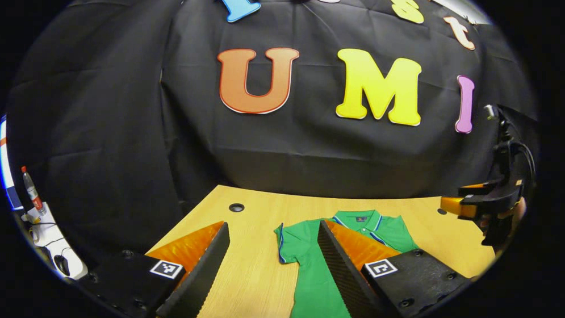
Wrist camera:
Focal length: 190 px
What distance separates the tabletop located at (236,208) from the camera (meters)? 0.556 meters.
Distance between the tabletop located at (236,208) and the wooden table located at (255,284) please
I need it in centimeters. 31.6 centimeters.
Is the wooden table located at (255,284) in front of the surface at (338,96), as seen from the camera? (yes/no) Yes.
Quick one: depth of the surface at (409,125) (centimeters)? 54.7 centimeters.
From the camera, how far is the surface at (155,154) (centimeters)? 59.0 centimeters.
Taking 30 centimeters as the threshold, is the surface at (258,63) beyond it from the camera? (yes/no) Yes.
